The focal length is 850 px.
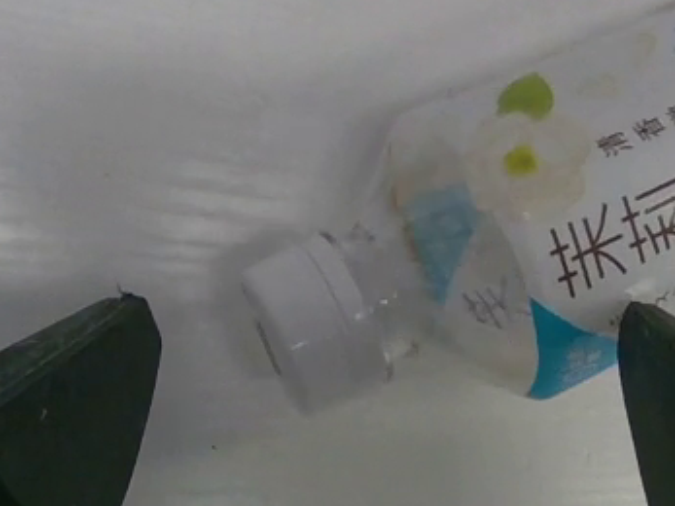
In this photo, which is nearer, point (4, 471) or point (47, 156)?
point (4, 471)

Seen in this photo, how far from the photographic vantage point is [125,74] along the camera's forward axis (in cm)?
18.2

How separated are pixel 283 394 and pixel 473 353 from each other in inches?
2.15

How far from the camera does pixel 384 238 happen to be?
0.497 feet

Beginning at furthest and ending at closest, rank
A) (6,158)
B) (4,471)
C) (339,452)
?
(339,452) > (6,158) > (4,471)

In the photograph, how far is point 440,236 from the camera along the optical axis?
148mm

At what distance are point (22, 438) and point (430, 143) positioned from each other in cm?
8.2

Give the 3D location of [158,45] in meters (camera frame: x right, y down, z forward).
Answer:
(-0.038, -0.044, 0.183)

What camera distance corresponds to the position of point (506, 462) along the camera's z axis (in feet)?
0.684

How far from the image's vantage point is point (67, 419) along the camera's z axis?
0.117m

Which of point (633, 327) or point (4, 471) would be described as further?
point (633, 327)

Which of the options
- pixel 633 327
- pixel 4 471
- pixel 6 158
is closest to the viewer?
pixel 4 471

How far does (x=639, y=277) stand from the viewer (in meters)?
0.145

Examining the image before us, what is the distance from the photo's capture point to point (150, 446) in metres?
0.186

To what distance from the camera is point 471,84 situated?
0.663 ft

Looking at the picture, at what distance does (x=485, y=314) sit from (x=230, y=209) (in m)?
0.067

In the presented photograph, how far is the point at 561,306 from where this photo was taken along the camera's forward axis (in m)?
0.142

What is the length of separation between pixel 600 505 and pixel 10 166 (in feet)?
0.534

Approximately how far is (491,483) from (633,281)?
3.25 inches

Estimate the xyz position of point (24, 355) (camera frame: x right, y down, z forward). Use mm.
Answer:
(-41, 13, 116)

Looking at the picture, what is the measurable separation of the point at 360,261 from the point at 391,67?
66 millimetres

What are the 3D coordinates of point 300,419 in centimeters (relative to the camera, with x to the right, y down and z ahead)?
(-0.8, 3.8, 19.5)

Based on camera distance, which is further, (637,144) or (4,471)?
(637,144)
